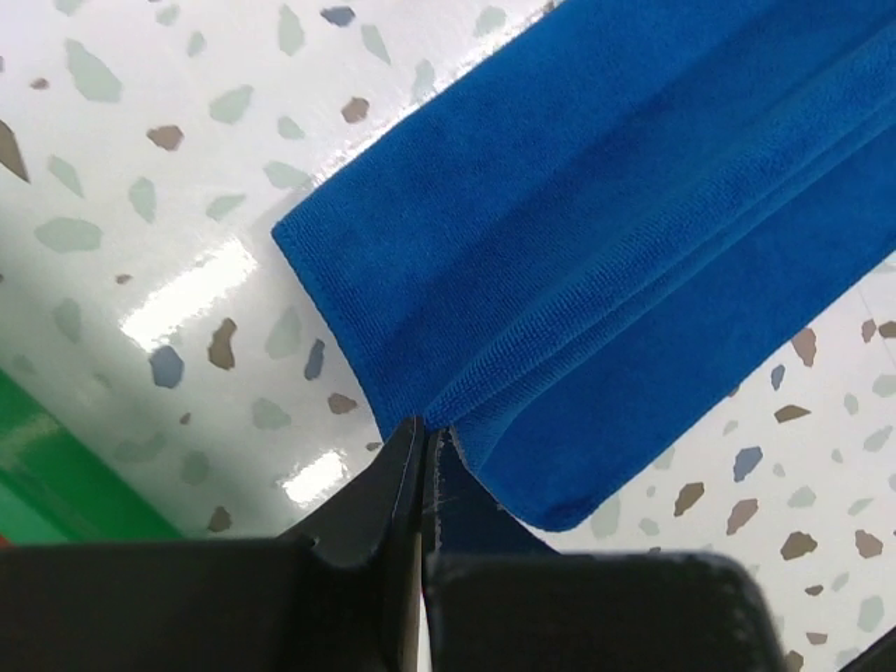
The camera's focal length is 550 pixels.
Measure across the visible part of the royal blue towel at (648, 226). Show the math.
Actual size ≈ 16.5 cm
Edges: (500, 51), (760, 359)
Apparent size = √((760 - 500)² + (359 - 51)²) = 403 px
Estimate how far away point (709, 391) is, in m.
0.231
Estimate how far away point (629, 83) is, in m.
0.198
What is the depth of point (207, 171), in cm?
19.1
